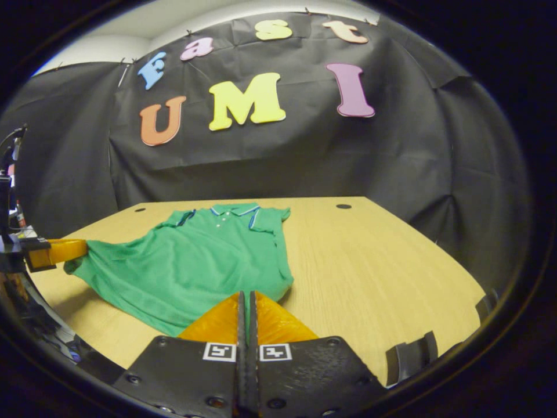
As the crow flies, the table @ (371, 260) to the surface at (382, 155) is 22 in.
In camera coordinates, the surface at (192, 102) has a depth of 27 in.
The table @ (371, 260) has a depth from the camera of 12 in.
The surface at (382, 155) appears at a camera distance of 26 in.
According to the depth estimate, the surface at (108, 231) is 17 in from the camera.
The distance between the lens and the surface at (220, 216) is 21 in.
